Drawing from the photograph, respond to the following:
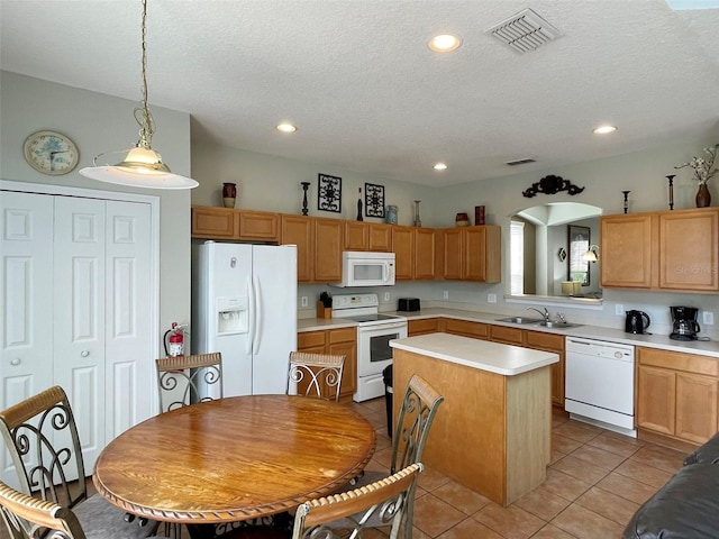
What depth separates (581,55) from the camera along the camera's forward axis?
2.18 meters

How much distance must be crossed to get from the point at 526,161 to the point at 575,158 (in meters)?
0.52

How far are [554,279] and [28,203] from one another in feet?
18.6

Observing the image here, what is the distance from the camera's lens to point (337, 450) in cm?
164

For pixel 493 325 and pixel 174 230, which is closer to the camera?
pixel 174 230

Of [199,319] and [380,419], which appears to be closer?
[199,319]

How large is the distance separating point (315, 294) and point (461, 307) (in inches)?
92.3

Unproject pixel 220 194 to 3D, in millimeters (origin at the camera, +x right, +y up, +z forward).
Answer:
(-1437, 774, 4027)

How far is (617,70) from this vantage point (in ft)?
7.66

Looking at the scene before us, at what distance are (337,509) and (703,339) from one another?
13.3 feet

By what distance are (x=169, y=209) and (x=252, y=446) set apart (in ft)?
6.80

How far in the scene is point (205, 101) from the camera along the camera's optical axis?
286 centimetres

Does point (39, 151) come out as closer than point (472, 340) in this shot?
Yes

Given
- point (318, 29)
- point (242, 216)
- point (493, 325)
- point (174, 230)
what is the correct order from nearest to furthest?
1. point (318, 29)
2. point (174, 230)
3. point (242, 216)
4. point (493, 325)

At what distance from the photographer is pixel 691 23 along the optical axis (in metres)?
1.87

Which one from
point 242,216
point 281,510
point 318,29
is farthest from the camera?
point 242,216

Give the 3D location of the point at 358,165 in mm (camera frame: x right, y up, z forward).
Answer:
(-7, 1261, 4719)

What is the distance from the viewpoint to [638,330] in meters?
3.85

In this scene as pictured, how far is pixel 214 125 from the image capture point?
11.0ft

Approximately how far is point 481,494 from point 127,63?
11.6 ft

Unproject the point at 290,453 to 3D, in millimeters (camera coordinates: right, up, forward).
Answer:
(-288, -765, 1618)

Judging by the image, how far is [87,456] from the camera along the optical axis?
2709mm

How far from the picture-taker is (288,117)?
316 centimetres
